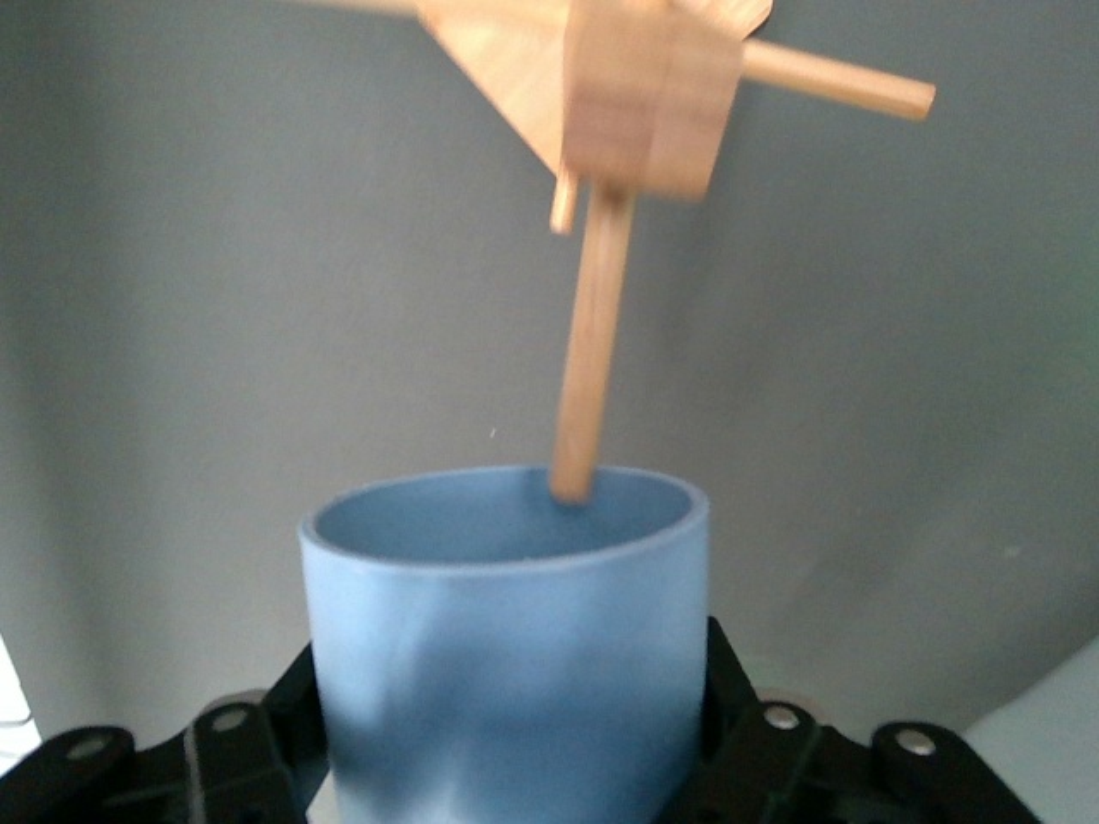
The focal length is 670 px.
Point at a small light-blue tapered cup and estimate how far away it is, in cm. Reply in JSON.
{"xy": [509, 639], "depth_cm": 9.3}
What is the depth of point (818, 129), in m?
0.426
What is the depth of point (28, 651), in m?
0.781
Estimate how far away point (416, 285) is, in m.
0.496
